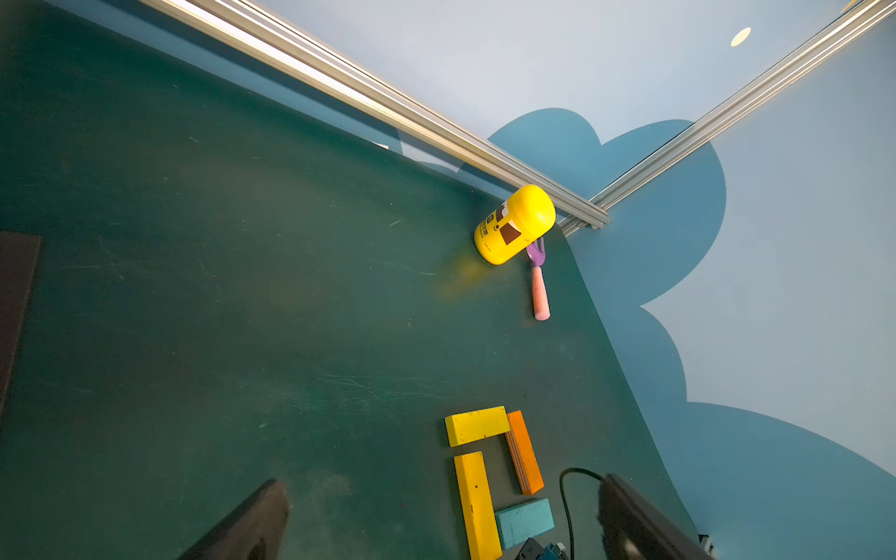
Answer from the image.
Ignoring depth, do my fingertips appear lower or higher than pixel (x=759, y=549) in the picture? higher
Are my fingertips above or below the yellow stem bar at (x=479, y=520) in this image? above
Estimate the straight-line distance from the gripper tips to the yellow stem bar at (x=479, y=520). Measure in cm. 25.1 centimetres
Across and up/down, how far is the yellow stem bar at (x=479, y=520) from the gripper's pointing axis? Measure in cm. right by 3.4 centimetres / down by 22.1 centimetres
